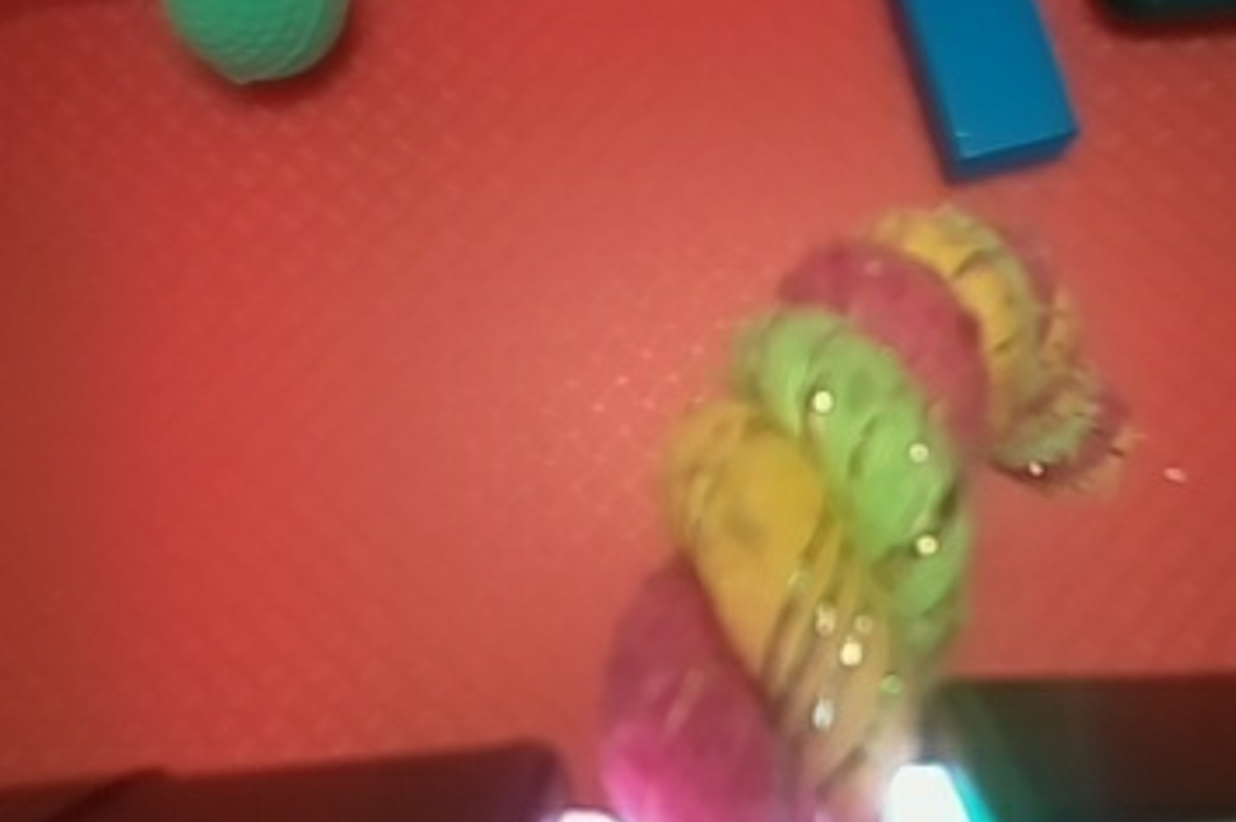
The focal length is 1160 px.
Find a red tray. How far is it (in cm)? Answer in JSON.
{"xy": [236, 414], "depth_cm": 26.7}
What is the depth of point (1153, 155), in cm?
27.5
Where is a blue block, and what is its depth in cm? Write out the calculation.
Pixel: (968, 12)
Opposite edges: (914, 59), (1038, 21)
Apparent size = sqrt((1038 - 914)**2 + (59 - 21)**2) = 130 px
True size ~ 3.0 cm
Depth = focal length * true size / apparent size = 1160 * 3.0 / 130 = 26.8 cm
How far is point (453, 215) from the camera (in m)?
0.273
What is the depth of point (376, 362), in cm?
26.8
